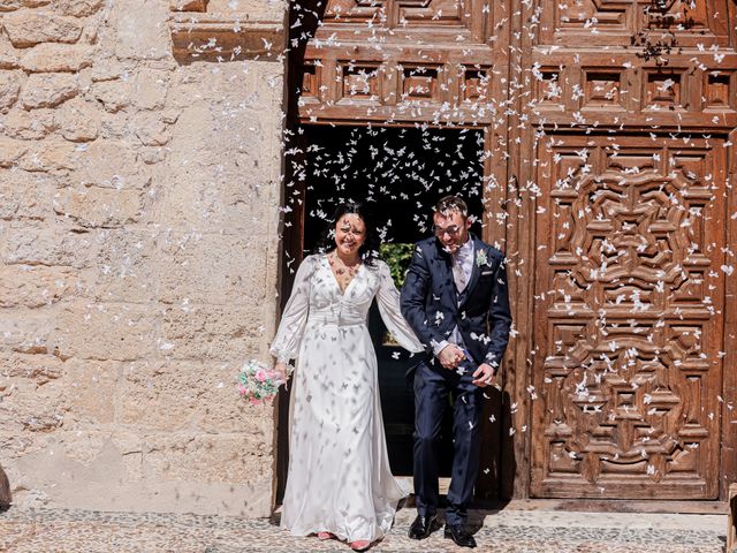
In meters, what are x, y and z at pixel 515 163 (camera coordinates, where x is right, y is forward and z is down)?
(0.86, 5.46, -0.66)

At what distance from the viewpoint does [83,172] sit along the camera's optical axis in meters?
5.18

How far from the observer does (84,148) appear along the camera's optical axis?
5.18m

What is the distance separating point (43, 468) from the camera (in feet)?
16.9

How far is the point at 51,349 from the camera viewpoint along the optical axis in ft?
16.9

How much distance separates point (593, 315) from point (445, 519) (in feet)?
4.81

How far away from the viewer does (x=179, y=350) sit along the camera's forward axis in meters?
5.12

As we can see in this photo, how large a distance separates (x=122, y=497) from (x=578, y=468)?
2606 mm

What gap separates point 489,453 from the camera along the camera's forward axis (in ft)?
18.0

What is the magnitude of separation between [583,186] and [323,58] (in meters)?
1.70

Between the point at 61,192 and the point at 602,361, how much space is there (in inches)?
127

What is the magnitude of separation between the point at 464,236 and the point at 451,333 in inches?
20.3

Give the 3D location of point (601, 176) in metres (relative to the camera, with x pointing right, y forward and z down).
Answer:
(1.36, 5.44, -0.58)

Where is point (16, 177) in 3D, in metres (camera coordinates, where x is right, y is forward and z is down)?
(-1.95, 5.19, -0.55)

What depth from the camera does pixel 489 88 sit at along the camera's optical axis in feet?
18.0

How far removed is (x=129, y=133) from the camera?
5172 mm

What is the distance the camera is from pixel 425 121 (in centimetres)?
545

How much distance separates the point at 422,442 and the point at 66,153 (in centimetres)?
251
